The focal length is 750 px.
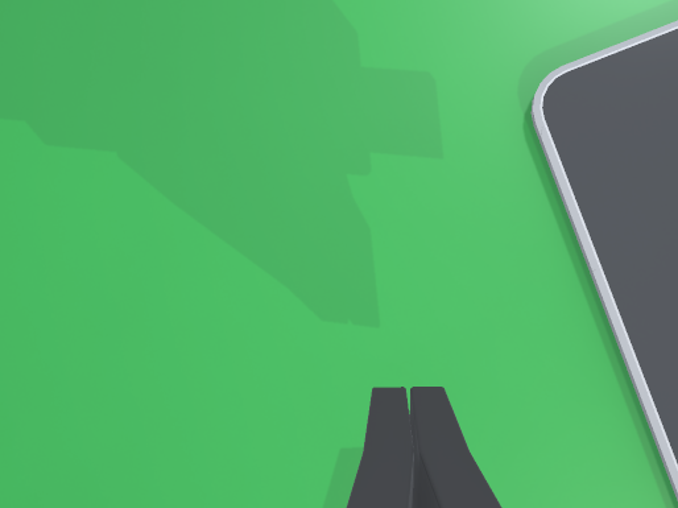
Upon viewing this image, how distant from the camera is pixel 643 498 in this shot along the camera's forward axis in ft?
0.579

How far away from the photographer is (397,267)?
186mm

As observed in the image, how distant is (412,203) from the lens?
0.185 m

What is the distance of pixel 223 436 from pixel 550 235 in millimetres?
96

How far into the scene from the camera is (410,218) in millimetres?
185

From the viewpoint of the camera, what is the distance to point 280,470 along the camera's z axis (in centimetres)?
19.2

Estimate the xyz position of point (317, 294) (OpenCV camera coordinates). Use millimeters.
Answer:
(-5, 10, 189)

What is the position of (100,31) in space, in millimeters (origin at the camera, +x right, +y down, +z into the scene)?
(-63, -59, 199)

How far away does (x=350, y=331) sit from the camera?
0.188 metres

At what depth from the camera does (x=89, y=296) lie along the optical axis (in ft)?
0.657

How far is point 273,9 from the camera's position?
190 mm

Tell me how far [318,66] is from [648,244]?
0.089 meters

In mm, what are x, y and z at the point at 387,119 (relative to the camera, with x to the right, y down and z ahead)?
(12, -33, 186)

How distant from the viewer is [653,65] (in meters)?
0.167
